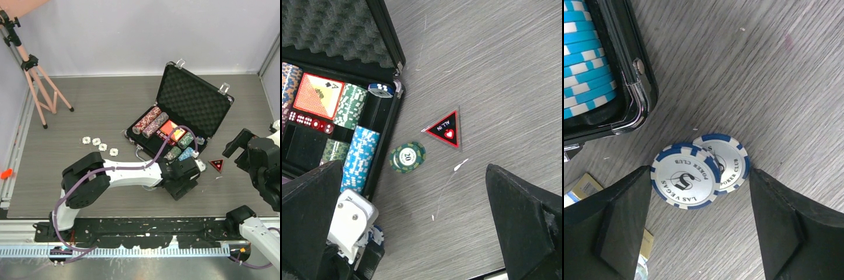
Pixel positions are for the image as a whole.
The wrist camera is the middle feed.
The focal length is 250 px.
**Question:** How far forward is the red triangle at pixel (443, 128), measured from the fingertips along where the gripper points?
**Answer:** 173 millimeters.

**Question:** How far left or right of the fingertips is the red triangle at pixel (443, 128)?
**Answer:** 43 millimeters right.

